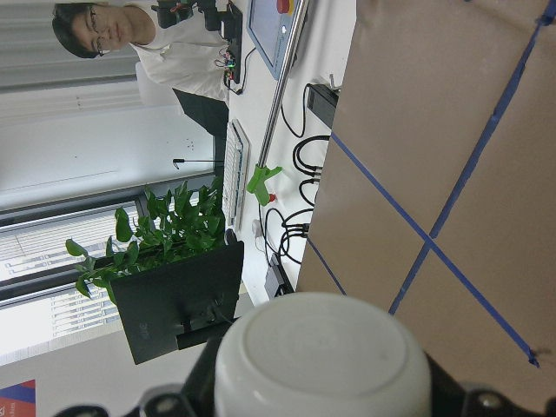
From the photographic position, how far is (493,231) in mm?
393

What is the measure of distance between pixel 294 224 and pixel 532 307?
546 mm

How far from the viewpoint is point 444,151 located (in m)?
0.429

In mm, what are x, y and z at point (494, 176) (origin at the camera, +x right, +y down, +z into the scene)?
(202, -30, 379)

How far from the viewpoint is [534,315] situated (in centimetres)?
37.1

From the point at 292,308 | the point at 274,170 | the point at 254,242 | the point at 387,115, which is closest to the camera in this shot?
the point at 292,308

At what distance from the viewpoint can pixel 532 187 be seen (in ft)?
1.136

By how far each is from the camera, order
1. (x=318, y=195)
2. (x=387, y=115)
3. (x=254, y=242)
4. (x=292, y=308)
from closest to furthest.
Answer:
1. (x=292, y=308)
2. (x=387, y=115)
3. (x=318, y=195)
4. (x=254, y=242)

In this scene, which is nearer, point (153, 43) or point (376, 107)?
point (376, 107)

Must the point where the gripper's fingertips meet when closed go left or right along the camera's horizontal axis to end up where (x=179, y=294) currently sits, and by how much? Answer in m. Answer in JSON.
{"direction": "left", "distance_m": 0.261}

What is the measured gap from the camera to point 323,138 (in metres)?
0.701

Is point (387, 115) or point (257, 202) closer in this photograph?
point (387, 115)

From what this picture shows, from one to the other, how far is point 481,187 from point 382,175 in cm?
15.4

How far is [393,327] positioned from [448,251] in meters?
0.367

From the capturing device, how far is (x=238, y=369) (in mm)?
106

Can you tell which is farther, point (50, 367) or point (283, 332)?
point (50, 367)

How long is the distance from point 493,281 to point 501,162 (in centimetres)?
12.2

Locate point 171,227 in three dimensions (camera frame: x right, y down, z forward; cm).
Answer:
(-79.0, 13.6, 295.2)

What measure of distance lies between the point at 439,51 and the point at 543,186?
16.7 centimetres

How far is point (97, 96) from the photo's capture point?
3.270 meters

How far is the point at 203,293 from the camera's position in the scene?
105.0cm

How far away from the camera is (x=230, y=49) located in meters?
1.134

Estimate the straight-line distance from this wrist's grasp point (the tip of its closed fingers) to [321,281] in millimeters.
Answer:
624

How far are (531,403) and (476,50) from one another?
1.131 ft

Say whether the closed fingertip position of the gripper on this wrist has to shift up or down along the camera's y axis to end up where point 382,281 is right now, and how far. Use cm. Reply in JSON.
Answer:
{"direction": "down", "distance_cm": 4.8}

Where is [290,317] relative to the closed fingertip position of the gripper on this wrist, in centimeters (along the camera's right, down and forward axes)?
(-0.8, -2.4, -3.5)

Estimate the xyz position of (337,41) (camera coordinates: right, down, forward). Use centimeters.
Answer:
(9.8, -28.4, 68.6)
